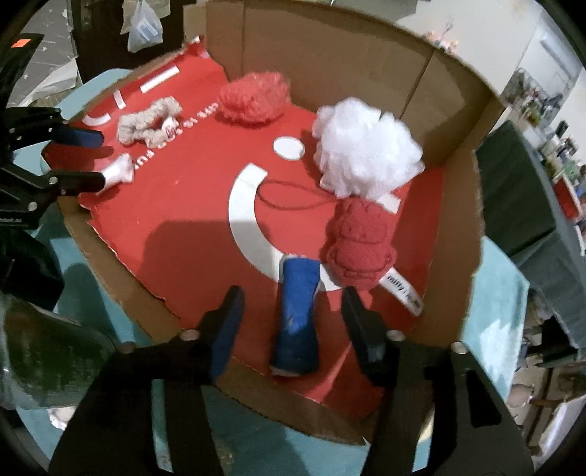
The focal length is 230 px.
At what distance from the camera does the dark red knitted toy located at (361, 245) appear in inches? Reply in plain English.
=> The dark red knitted toy located at (361, 245) is at a depth of 5.4 in.
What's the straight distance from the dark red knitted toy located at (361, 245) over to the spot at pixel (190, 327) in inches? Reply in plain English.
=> The segment joining the dark red knitted toy located at (361, 245) and the spot at pixel (190, 327) has a length of 4.6 in.
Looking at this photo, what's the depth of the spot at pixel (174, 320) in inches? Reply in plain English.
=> In this image, the depth of the spot at pixel (174, 320) is roughly 4.5 in.
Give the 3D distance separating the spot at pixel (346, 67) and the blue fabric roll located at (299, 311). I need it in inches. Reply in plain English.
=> A string stretched from the spot at pixel (346, 67) to the blue fabric roll located at (299, 311) would measure 9.0 in.
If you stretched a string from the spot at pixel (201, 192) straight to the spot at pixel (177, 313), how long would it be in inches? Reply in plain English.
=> The vector from the spot at pixel (201, 192) to the spot at pixel (177, 313) has a length of 3.8 in.
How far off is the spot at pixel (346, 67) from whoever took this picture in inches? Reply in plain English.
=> The camera is separated from the spot at pixel (346, 67) by 7.1 in.
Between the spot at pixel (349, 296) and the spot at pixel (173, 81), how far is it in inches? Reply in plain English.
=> The direct distance between the spot at pixel (173, 81) and the spot at pixel (349, 296) works out to 12.0 in.
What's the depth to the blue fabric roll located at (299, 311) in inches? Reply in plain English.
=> The camera sees the blue fabric roll located at (299, 311) at a depth of 5.0 in.
